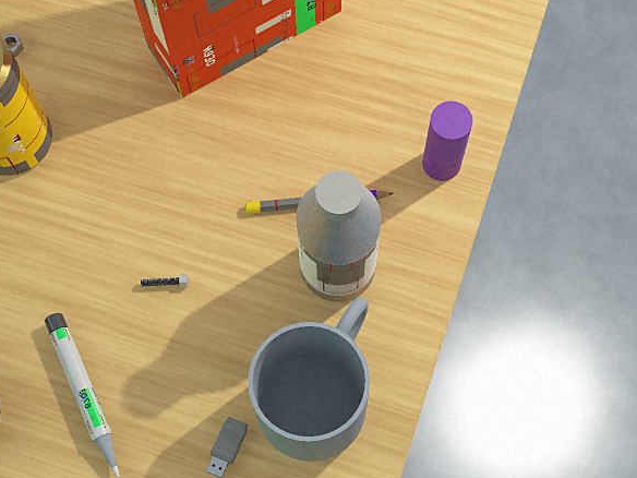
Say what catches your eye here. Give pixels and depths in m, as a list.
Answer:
- plug (227,445): 0.743 m
- cylinder (446,140): 0.757 m
- mug (312,386): 0.761 m

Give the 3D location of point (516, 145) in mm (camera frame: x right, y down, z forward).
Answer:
(342, -161, 1811)

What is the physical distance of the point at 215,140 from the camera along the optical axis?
0.837m

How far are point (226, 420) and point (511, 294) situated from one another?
1038 mm

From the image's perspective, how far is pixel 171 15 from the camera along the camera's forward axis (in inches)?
29.43

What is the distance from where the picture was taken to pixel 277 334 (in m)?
0.695

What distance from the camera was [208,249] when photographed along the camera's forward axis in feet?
2.639

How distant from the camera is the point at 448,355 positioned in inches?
66.12

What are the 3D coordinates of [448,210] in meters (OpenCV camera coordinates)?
(0.101, -0.022, 0.813)

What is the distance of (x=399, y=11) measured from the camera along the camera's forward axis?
0.878 meters

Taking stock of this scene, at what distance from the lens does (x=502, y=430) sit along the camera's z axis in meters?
1.635

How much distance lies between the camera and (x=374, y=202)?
70.5 centimetres
